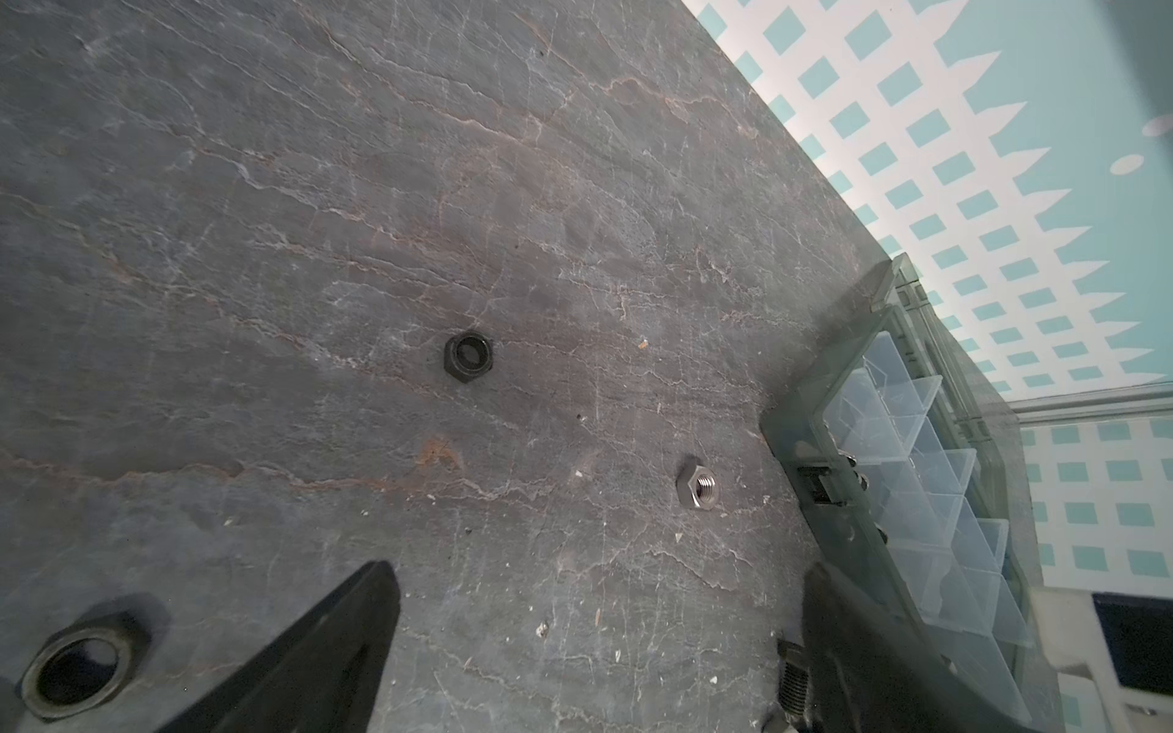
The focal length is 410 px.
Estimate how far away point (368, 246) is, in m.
0.190
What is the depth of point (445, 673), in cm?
16.8
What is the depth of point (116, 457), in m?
0.134
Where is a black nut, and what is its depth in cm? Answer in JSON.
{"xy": [466, 349], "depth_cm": 19.9}
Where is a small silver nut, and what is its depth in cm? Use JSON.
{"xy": [698, 490], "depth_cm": 25.9}
